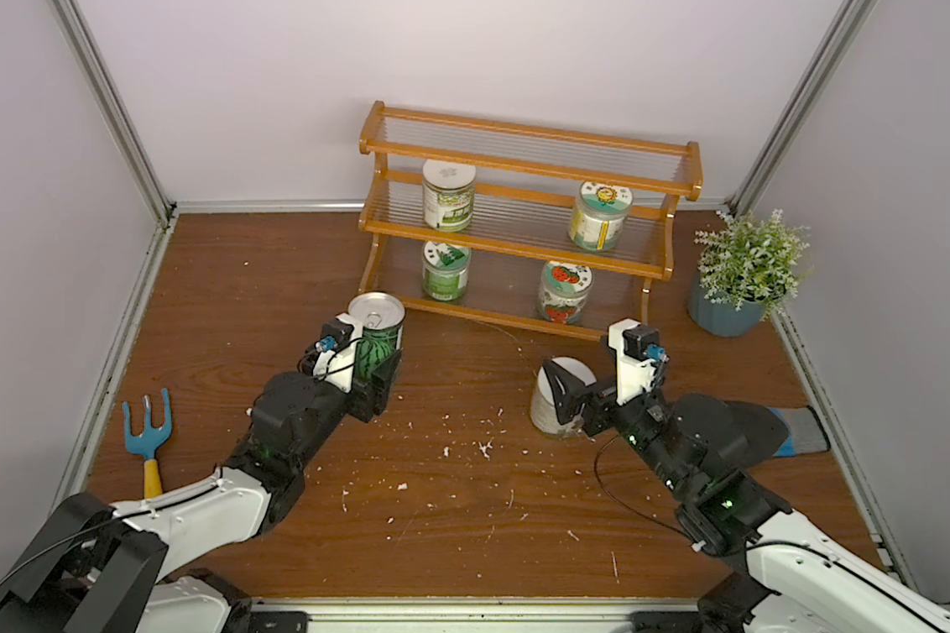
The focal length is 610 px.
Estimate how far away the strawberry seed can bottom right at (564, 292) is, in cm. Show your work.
Edges: (561, 324), (568, 261)
Real size: about 10.6 cm
Apparent size = sqrt((568 - 561)^2 + (324 - 261)^2) = 63 px
Distance from the camera = focal length * real size / apparent size = 610 * 10.6 / 63 = 102.6 cm
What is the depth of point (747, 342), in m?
1.037
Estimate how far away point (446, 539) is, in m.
0.831
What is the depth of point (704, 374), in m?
0.994
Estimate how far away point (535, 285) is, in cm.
102.2
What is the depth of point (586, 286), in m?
0.979
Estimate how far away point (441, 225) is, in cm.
97.6
